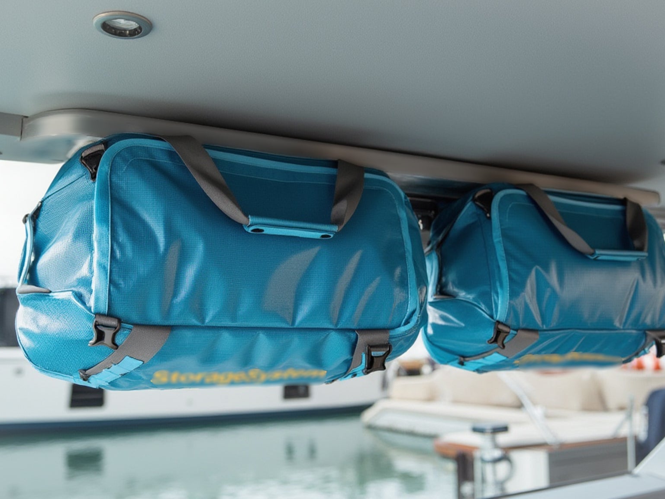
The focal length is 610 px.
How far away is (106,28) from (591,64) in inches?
22.8

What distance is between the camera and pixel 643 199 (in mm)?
1370

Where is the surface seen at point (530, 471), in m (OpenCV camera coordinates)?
(1.05, 1.18, 3.21)

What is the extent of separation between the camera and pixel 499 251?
1050 mm

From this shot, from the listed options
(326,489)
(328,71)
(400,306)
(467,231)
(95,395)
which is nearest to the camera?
(328,71)

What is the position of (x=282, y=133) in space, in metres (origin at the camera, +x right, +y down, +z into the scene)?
(-0.08, -0.19, 1.00)

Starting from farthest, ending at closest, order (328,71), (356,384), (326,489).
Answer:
(356,384), (326,489), (328,71)

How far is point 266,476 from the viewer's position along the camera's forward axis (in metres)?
5.21

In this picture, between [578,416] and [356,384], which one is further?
[356,384]

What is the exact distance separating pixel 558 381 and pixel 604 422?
141 centimetres

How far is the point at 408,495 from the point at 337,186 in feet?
14.2

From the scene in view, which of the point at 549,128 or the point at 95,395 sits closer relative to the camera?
the point at 549,128

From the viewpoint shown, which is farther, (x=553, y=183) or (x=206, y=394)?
(x=206, y=394)

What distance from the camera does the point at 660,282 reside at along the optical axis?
3.97ft

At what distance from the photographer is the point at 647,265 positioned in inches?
47.2

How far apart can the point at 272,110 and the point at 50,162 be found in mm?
400

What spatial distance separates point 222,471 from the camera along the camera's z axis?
17.6ft

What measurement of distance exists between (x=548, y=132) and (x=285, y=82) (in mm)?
486

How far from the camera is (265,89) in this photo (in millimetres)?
821

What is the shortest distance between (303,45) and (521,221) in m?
0.57

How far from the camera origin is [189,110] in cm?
89

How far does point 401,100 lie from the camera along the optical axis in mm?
863

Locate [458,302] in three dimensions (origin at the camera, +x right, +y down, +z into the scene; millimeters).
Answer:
(225, 95, 1084)
